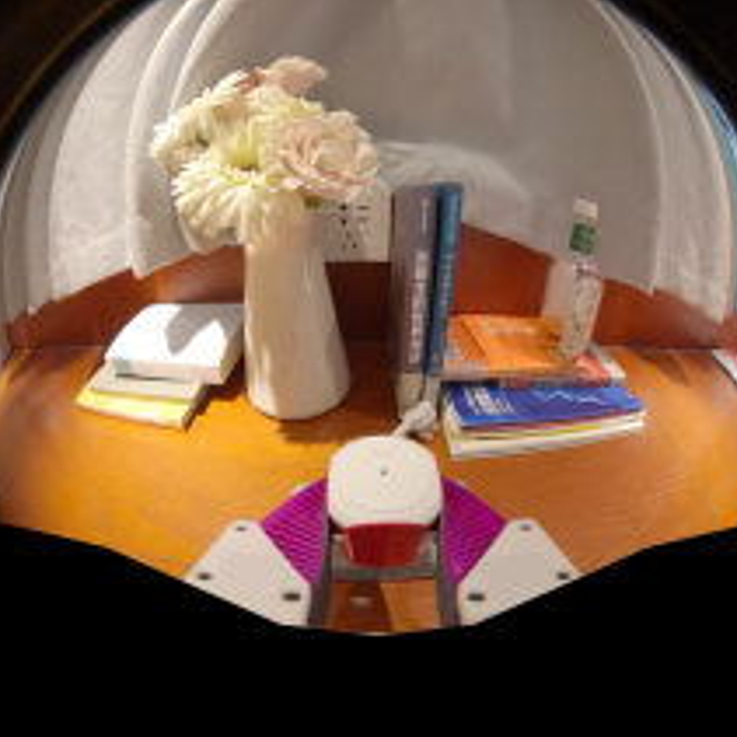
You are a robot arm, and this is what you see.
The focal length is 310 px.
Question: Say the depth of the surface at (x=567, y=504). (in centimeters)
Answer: 22.2 centimeters, roughly.

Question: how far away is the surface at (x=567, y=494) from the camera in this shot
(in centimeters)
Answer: I'd estimate 23.2 centimeters.

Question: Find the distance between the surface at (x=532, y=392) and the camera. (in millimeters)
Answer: The surface at (x=532, y=392) sits about 328 millimeters away.

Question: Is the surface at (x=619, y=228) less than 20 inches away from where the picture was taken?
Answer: yes

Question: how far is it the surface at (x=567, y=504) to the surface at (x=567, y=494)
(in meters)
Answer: I get 0.013 meters.

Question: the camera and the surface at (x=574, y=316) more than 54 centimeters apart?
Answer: no

